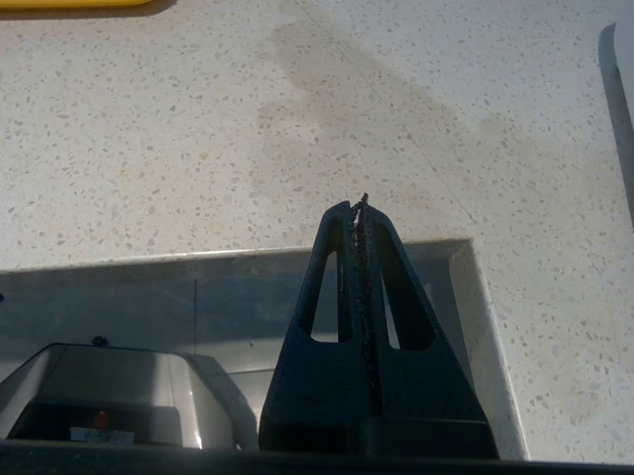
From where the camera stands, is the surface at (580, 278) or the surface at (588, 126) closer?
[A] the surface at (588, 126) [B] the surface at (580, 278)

B

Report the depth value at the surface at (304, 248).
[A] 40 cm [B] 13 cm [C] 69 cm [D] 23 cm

D

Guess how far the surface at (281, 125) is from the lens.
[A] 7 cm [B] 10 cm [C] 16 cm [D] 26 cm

D

